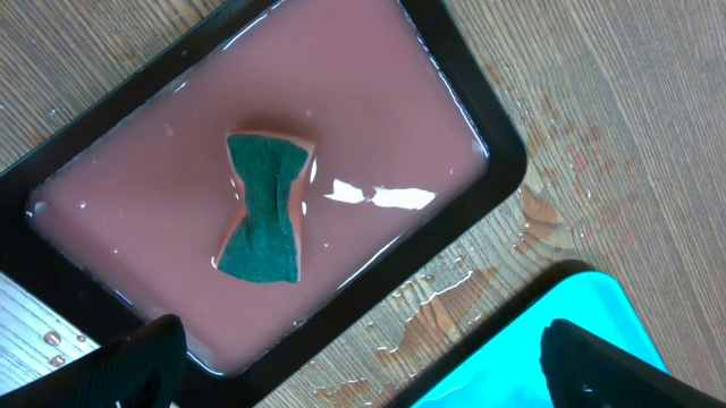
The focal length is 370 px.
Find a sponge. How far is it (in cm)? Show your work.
Pixel: (258, 256)
Edges: (255, 281), (271, 132)
Apparent size = sqrt((271 - 255)^2 + (281 - 132)^2) = 150 px
Real size ≈ 9.1 cm
Distance = focal length * real size / apparent size = 370 * 9.1 / 150 = 22.4 cm
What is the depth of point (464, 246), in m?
0.289
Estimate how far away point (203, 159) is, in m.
0.226
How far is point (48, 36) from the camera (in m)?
0.201
